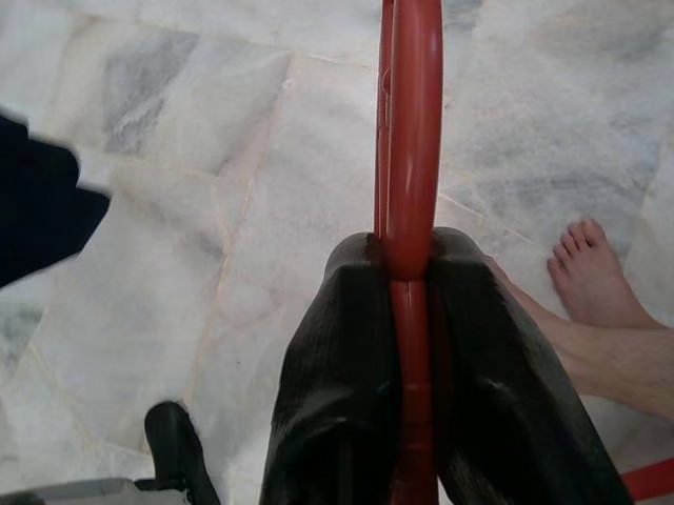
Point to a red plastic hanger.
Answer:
[410,126]

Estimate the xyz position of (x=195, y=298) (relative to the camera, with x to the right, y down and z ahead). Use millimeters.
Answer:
(-227, 82, 683)

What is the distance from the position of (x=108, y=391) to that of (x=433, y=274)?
2.471 ft

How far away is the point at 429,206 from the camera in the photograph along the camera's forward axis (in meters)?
0.072

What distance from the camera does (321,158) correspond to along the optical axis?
27.31 inches

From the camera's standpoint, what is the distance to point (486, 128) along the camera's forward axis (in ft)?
2.193

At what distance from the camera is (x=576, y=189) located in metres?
0.643

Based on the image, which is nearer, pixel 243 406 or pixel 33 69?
pixel 243 406

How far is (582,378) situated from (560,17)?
57.6cm

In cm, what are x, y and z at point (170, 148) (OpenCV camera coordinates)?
(-28.8, -17.0, 73.3)

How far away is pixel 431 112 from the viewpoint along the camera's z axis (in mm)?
69

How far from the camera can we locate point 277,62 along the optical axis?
0.731 meters

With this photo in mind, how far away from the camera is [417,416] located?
0.068 meters

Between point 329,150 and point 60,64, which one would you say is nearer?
point 329,150

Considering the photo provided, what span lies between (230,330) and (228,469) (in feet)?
0.674

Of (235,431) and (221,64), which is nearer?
(235,431)

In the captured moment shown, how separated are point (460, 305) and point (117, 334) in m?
0.744

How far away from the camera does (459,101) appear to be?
0.680 metres
